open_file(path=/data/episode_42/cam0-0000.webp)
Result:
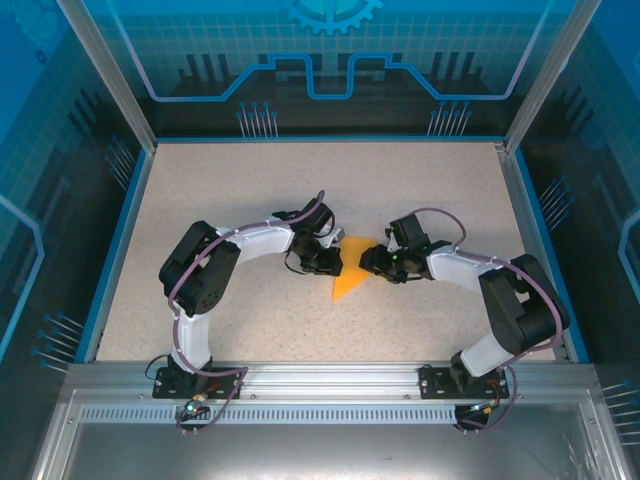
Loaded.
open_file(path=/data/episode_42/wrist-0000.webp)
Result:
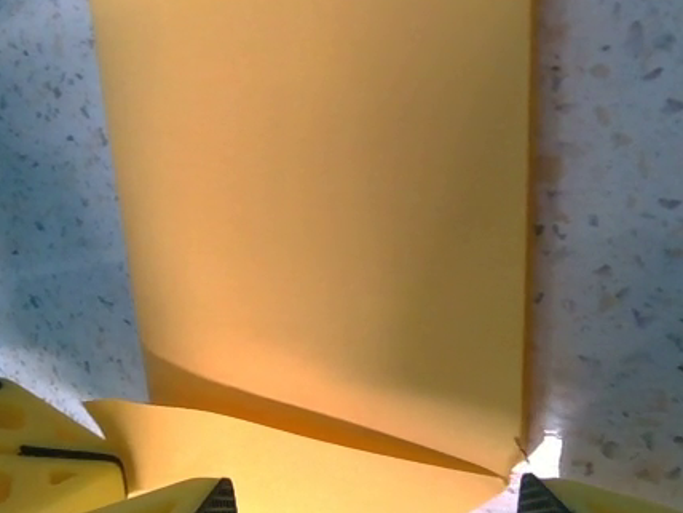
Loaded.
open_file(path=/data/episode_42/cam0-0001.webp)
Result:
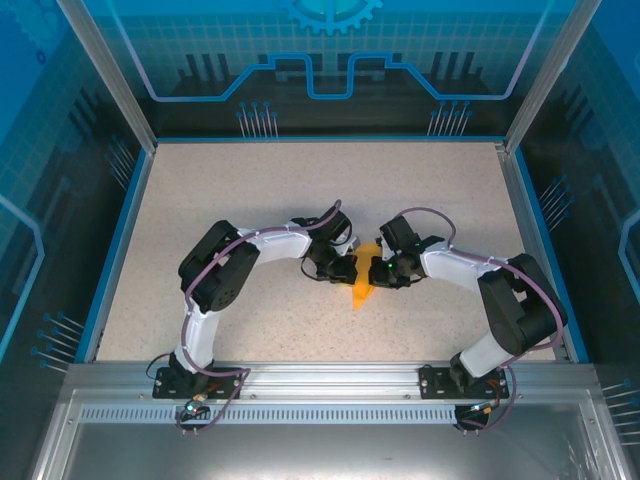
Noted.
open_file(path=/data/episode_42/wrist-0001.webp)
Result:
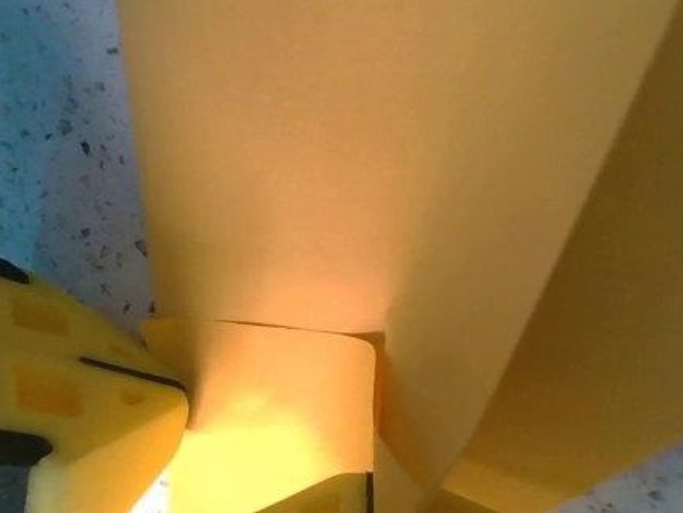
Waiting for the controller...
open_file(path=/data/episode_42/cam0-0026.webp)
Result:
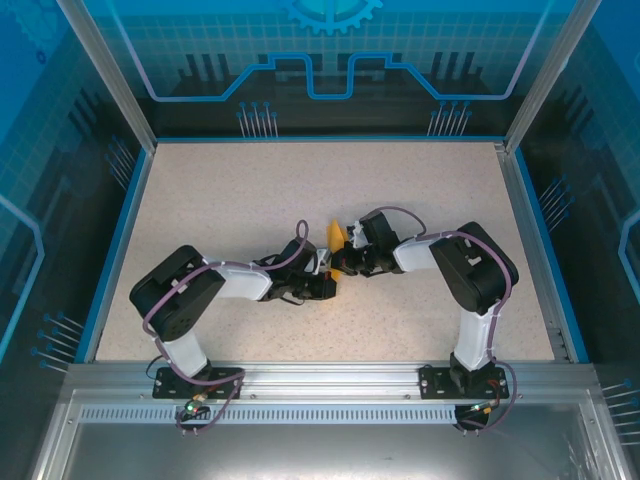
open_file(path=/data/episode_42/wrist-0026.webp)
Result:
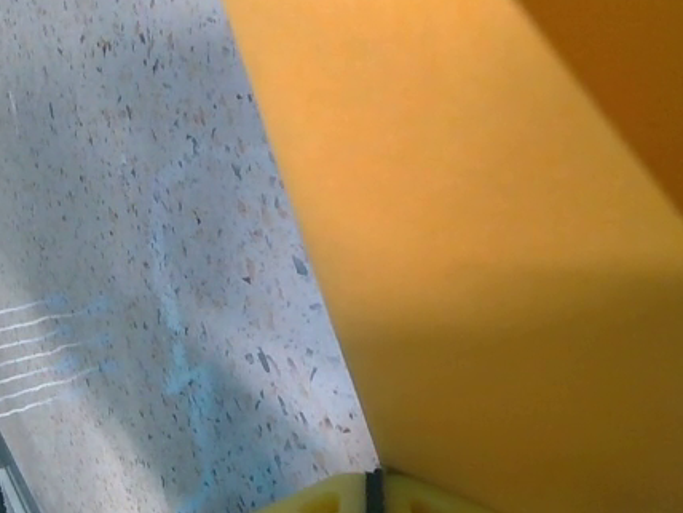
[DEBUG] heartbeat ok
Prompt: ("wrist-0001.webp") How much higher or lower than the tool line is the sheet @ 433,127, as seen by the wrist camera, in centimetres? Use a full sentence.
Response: To bring the jaws onto the sheet @ 433,127 vertically in the wrist view, the gripper should travel 5.2cm up.

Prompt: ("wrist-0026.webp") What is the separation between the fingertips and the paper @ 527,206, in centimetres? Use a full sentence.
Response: Measured at the fingertips, my distance to the paper @ 527,206 is 5.3cm.

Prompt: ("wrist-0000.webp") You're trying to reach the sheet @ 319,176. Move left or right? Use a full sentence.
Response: To center on the sheet @ 319,176, the arm must translate left.

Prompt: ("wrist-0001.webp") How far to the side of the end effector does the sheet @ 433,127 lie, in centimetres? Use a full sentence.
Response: In the left-right direction, the sheet @ 433,127 is displaced from the claw by 0.8cm to the right.

